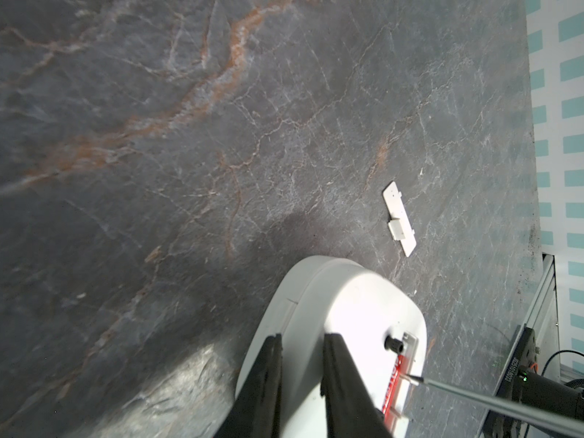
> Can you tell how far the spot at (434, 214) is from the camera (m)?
Roughly 0.217 m.
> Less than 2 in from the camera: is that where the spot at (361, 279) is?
No.
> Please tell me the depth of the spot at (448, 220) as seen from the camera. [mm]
Roughly 234 mm.
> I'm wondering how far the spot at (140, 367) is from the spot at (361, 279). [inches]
Roughly 3.7 in.
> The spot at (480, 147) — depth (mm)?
Roughly 274 mm.
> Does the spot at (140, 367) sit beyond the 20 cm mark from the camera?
No.
